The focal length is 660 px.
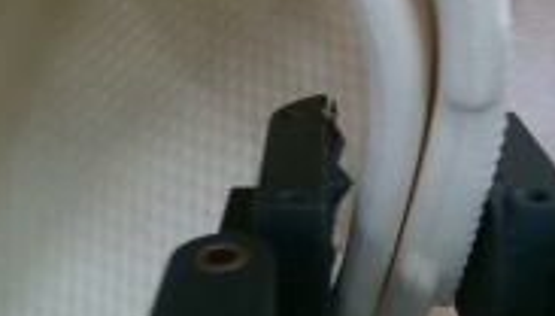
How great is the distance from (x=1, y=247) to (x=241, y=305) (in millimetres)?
104

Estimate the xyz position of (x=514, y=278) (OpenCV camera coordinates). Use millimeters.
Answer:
(27, 14, 74)

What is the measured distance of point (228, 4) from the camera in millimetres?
164

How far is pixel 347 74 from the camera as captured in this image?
157 millimetres

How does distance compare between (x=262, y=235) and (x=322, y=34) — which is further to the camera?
(x=322, y=34)

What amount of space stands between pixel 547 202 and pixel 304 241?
0.03m

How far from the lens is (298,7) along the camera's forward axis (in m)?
0.16

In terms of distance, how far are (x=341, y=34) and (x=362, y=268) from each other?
0.09m

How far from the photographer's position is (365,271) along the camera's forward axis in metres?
0.08

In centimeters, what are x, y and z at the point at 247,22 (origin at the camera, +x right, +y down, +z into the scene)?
(-0.7, -3.4, 16.3)

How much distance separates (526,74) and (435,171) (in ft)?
0.28

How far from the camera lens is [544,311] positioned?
75 millimetres

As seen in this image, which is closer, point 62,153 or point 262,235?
point 262,235

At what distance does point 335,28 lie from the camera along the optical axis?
15.8 cm

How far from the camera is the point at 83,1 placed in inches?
6.66

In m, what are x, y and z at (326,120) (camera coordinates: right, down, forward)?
(0.007, -0.006, 0.097)

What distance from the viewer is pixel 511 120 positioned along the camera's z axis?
3.81 inches

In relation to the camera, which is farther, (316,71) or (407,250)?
(316,71)

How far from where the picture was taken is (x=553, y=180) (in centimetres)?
7.8

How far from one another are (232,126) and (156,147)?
0.064 ft
